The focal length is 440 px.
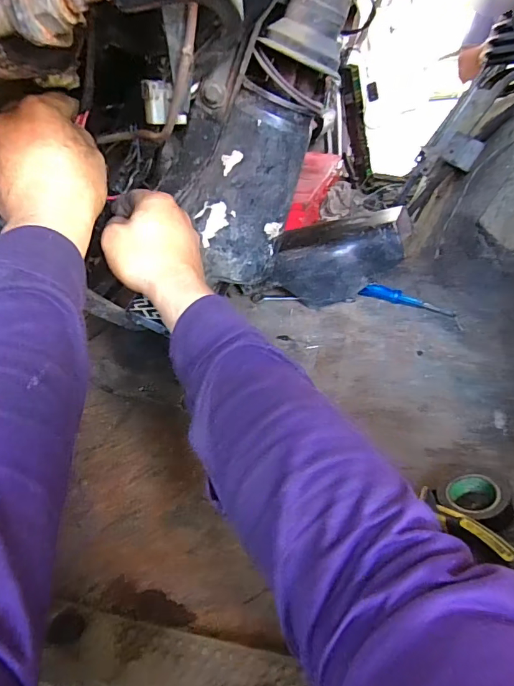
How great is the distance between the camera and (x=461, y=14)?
5.659 feet

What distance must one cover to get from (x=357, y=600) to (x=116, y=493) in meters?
0.262

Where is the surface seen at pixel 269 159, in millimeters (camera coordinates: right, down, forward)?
(11, -164, 393)

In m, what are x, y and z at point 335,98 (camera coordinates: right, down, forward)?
(0.239, -0.744, 1.335)

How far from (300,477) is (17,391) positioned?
0.160 m

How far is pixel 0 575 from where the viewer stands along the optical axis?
17.8cm

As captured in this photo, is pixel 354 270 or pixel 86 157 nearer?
pixel 86 157

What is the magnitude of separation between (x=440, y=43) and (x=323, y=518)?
2.269m

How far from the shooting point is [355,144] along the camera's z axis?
1.125 m

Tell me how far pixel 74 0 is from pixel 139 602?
35.3 centimetres

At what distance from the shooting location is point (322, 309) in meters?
0.693

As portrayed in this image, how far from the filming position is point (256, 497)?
10.34 inches

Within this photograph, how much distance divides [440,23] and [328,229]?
1.734 metres

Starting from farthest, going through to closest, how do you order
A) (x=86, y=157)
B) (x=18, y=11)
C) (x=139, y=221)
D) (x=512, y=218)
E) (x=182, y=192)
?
(x=512, y=218), (x=182, y=192), (x=139, y=221), (x=86, y=157), (x=18, y=11)

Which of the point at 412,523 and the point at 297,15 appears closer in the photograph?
the point at 412,523

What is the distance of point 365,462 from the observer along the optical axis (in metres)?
0.255

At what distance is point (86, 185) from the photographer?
328mm

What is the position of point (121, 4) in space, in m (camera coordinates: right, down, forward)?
(-0.054, -0.136, 0.177)

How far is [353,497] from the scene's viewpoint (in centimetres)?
24.0

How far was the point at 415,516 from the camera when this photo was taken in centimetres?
23.7

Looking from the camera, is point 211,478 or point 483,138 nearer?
point 211,478

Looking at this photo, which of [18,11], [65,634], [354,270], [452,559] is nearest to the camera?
[18,11]
